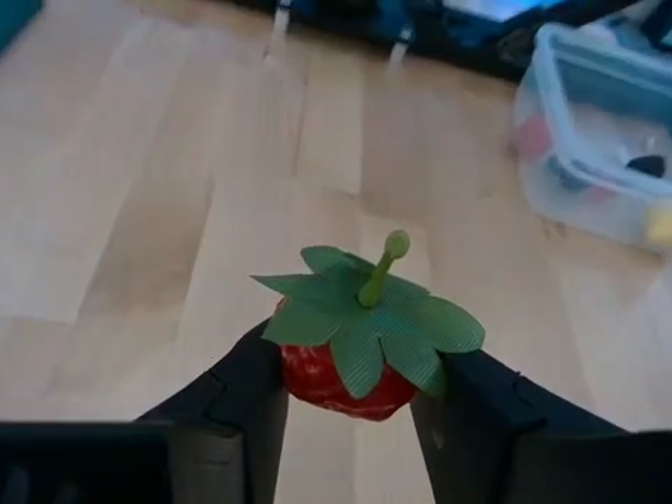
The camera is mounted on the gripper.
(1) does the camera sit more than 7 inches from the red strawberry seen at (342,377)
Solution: No.
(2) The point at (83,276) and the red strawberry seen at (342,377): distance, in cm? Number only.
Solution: 19.4
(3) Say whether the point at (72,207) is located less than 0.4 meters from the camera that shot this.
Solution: Yes.
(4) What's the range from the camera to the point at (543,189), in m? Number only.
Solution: 0.338
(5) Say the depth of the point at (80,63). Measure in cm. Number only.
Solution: 30.8
